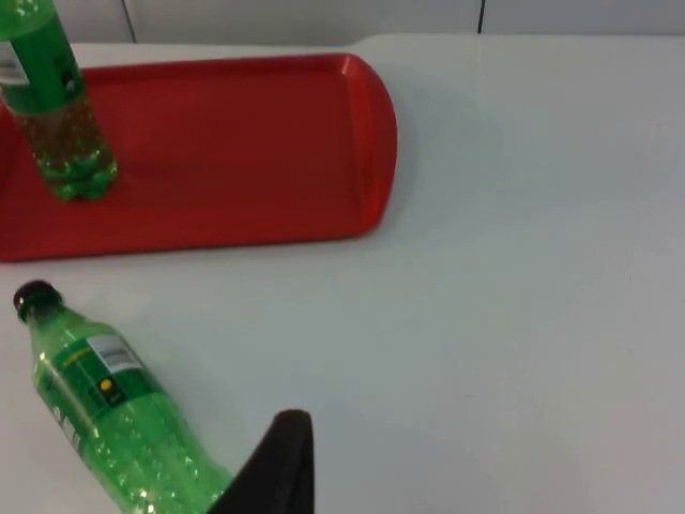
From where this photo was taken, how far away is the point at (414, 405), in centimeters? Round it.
43 centimeters
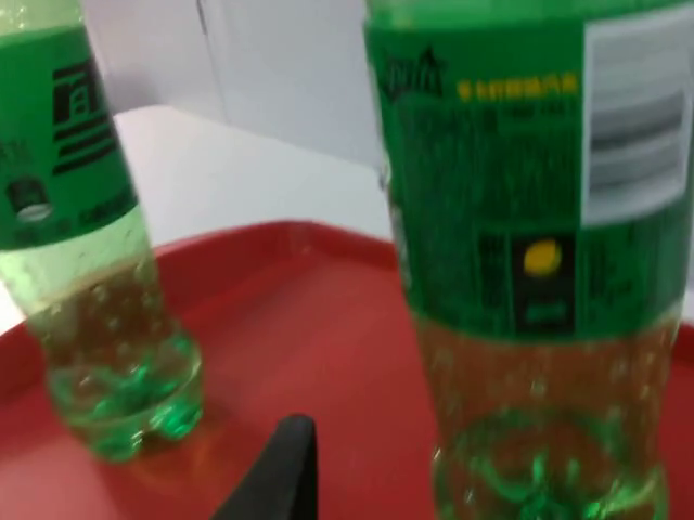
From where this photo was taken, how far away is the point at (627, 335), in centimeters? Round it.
13 centimeters
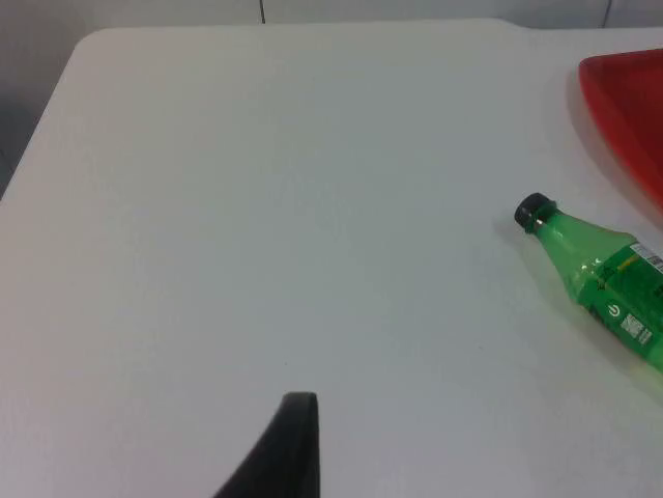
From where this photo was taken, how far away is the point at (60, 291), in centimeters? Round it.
49 centimeters
